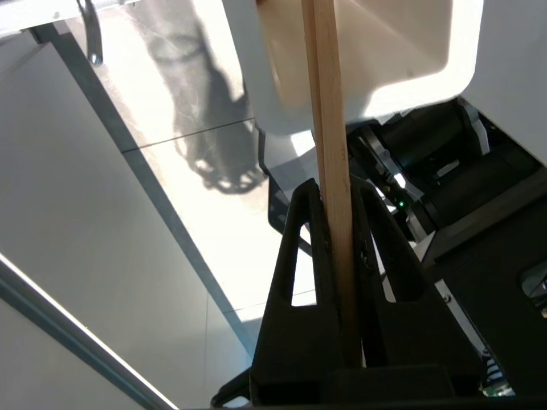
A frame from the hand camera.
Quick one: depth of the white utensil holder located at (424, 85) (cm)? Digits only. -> 12.7
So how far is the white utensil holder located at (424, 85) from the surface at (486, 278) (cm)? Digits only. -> 22.2
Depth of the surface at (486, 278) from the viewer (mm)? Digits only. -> 284
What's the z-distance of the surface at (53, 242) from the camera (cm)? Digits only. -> 43.5
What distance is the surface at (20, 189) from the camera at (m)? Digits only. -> 0.412
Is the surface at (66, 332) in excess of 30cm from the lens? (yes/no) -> yes
